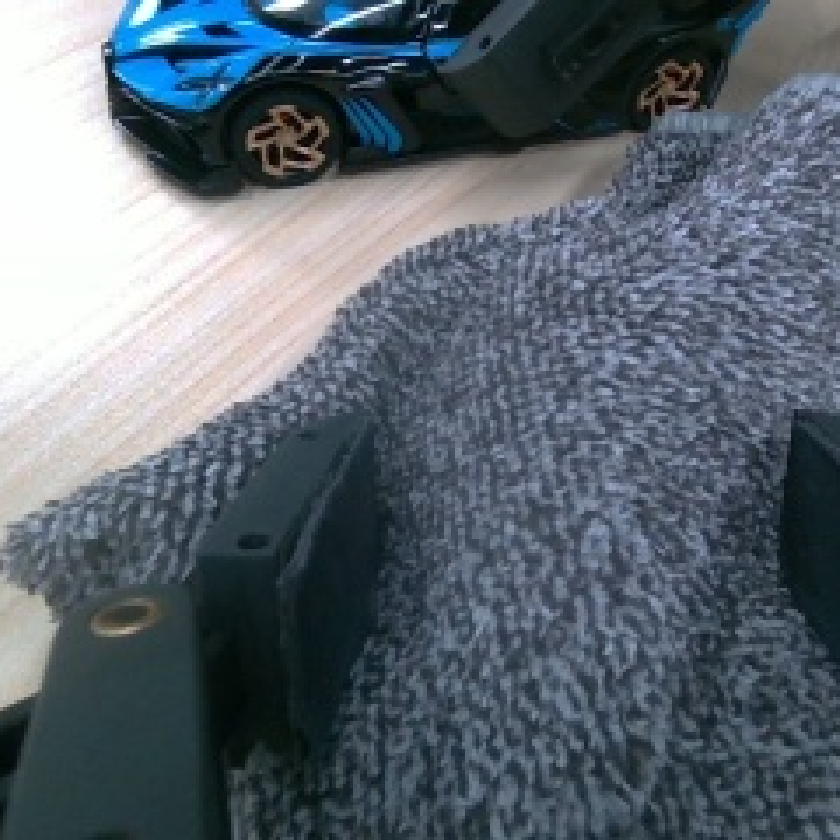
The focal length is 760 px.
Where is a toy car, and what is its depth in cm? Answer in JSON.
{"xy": [274, 92], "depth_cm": 14.9}
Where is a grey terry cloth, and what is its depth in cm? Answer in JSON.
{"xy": [582, 355], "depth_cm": 10.0}
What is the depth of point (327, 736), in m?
0.072
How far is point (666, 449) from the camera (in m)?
0.092
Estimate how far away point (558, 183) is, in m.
0.173
